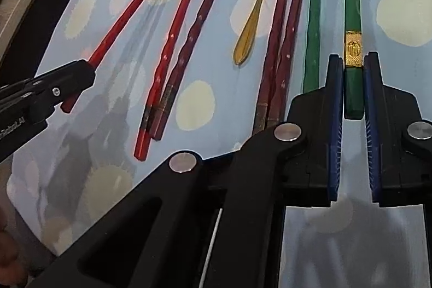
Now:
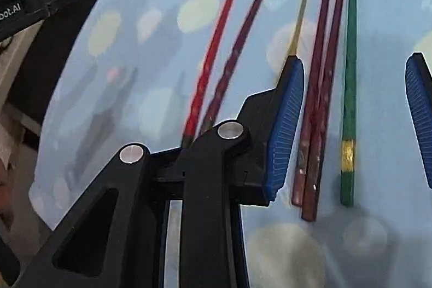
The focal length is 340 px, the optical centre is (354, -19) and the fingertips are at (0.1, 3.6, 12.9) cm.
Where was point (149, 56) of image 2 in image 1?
[119, 32]
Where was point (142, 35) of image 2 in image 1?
[114, 14]
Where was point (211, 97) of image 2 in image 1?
[174, 64]
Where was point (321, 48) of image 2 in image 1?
[284, 6]
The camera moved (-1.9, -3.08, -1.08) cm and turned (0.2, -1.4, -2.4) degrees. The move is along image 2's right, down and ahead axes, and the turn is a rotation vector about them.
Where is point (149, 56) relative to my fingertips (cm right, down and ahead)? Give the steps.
Match in image 1: (119, 32)
Lens distortion: too large to triangulate
Depth ≈ 27.0 cm
Right of the camera ≈ -19.1 cm
Down from the camera ≈ 6.9 cm
From the fingertips = (right, down, depth) - fingertips = (-19.1, 6.9, 27.0) - (0.1, 3.6, 12.9) = (-19.2, 3.3, 14.1) cm
Between the fingers? no
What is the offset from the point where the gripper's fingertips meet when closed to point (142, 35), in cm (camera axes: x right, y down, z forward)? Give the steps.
Match in image 1: (114, 14)
Lens distortion: too large to triangulate
Depth ≈ 29.1 cm
Right of the camera ≈ -21.3 cm
Down from the camera ≈ 5.4 cm
From the fingertips = (right, down, depth) - fingertips = (-21.3, 5.4, 29.1) - (0.1, 3.6, 12.9) = (-21.4, 1.8, 16.2) cm
Between the fingers? no
